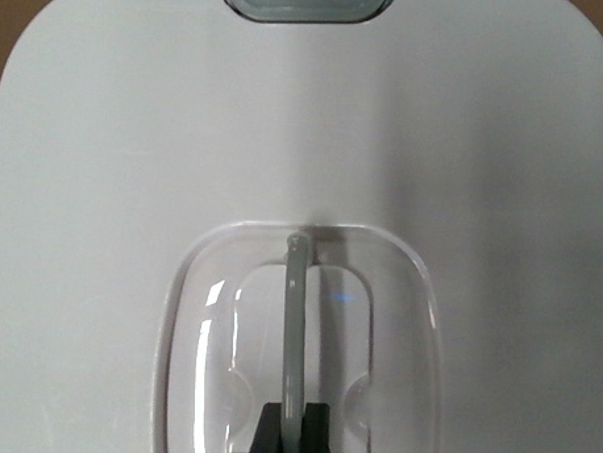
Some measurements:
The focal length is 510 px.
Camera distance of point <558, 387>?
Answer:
Roughly 17 centimetres.
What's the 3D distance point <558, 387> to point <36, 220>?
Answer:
Roughly 19 centimetres.
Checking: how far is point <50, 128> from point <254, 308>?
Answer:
Roughly 10 centimetres.
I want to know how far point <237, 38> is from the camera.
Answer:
Roughly 20 centimetres.
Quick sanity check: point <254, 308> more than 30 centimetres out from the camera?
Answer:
No.
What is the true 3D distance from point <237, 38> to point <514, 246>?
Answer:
Roughly 13 centimetres.
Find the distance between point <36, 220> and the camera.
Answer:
Roughly 19 centimetres.
